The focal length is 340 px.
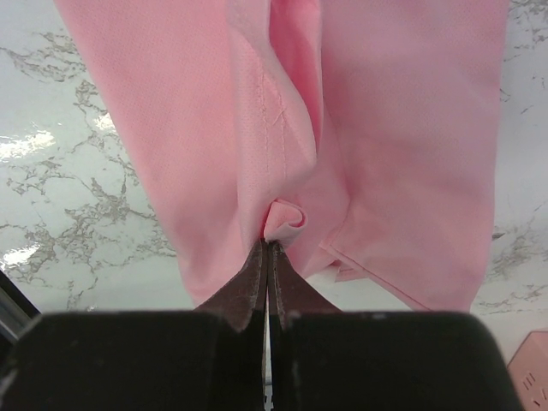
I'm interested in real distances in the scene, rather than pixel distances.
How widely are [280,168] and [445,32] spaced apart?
0.336 feet

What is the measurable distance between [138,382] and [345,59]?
164 millimetres

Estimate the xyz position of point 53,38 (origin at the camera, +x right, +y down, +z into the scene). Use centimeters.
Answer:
(-11.1, -8.5, 16.8)

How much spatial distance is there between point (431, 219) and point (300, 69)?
0.116m

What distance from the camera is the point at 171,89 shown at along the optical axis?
17.6cm

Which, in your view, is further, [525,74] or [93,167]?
[93,167]

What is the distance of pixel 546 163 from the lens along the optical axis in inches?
7.80

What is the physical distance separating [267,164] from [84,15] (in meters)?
0.116

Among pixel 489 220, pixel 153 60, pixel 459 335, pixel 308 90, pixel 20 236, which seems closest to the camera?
pixel 459 335

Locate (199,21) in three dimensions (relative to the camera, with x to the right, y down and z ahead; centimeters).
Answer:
(-3.5, -8.9, 16.1)

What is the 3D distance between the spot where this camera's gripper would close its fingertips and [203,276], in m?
0.097

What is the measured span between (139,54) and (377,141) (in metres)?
0.132

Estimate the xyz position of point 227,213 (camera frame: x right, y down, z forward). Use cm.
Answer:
(-2.8, 0.5, 21.0)

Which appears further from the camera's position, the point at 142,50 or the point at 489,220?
the point at 489,220

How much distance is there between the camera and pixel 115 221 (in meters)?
0.228

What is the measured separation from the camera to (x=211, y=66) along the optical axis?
170 mm

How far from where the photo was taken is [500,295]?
257 mm

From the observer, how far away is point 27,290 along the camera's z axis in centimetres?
26.6

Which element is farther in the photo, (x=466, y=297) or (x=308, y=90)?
(x=466, y=297)

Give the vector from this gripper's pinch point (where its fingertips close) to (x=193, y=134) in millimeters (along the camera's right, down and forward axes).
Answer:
(-42, -60, 36)

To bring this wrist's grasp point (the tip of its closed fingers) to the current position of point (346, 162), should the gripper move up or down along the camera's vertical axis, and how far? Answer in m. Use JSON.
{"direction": "up", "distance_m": 0.046}

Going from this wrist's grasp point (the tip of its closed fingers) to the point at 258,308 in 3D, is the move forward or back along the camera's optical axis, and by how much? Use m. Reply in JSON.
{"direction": "back", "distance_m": 0.069}

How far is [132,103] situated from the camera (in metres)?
0.178

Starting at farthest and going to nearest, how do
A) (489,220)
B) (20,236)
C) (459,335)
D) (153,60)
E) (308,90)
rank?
1. (20,236)
2. (489,220)
3. (153,60)
4. (308,90)
5. (459,335)

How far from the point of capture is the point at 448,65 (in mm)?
163

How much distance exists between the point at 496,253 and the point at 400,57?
0.162 m

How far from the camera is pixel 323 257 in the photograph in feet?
0.722
